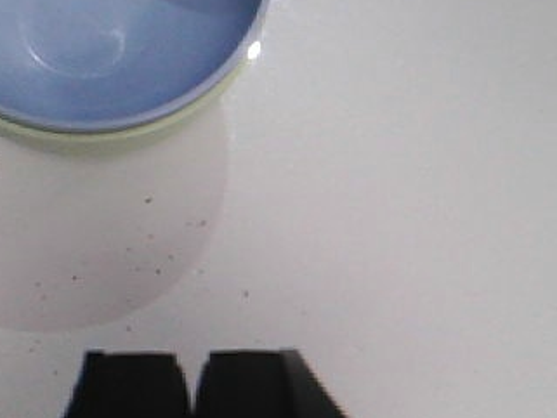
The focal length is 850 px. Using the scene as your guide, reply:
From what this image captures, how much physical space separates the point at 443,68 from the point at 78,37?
15.8 cm

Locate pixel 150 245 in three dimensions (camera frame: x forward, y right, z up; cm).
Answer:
(32.9, -5.0, -1.4)

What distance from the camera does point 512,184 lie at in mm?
365

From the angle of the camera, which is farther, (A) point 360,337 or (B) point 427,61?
(B) point 427,61

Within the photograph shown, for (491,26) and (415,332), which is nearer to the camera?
(415,332)

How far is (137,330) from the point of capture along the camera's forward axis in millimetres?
316

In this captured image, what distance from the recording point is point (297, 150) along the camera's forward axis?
1.166 ft

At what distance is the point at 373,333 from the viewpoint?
1.088ft

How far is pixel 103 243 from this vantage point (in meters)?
0.33

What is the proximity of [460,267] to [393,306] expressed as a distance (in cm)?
3.3

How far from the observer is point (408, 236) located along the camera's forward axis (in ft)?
1.15

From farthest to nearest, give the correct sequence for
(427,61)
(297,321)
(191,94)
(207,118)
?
1. (427,61)
2. (207,118)
3. (297,321)
4. (191,94)

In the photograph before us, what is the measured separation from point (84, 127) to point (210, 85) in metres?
0.04

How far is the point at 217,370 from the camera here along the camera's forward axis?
4.43 inches

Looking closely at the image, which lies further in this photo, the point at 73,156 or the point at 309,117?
the point at 309,117

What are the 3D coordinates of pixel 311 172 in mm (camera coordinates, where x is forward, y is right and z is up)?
(353, 13, 15)

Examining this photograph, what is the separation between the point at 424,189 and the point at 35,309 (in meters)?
0.16

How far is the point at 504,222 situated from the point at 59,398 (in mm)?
188

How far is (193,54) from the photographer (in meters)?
0.33

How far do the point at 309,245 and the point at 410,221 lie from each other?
43 mm

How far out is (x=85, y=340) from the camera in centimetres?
31.1

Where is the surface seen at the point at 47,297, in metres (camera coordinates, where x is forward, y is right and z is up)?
(0.314, -0.086, -0.033)

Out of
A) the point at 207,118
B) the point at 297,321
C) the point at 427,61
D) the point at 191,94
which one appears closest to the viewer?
the point at 191,94
